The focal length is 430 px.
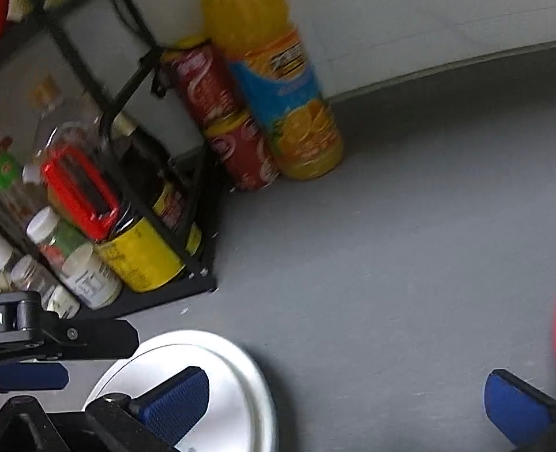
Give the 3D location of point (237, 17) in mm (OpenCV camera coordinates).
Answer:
(-43, -194, 368)

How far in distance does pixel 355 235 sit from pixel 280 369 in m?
0.145

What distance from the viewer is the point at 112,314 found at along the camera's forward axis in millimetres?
465

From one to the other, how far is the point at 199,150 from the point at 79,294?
23.8cm

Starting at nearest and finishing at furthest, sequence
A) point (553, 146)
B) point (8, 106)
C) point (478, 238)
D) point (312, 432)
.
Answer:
point (312, 432) → point (478, 238) → point (553, 146) → point (8, 106)

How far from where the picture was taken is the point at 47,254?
0.442 m

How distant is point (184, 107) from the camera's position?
1.683 ft

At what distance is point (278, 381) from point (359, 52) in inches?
14.69

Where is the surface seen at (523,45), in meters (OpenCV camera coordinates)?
(0.295, -0.236, 0.439)

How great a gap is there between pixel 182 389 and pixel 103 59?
477 mm

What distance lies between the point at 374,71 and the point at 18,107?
1.568 feet

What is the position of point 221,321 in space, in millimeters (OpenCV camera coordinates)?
(-54, 89, 397)

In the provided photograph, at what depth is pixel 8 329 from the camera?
11.9 centimetres

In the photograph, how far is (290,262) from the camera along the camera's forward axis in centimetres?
41.4

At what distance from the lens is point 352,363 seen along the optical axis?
1.015 ft

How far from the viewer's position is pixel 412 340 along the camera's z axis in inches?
11.81

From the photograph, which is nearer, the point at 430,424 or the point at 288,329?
the point at 430,424

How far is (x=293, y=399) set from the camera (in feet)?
1.013

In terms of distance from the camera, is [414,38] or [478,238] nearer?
[478,238]

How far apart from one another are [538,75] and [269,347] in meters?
0.454

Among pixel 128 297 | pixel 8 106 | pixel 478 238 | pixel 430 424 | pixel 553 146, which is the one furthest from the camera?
pixel 8 106

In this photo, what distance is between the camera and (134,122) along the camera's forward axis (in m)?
0.450

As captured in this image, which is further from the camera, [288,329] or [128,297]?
[128,297]
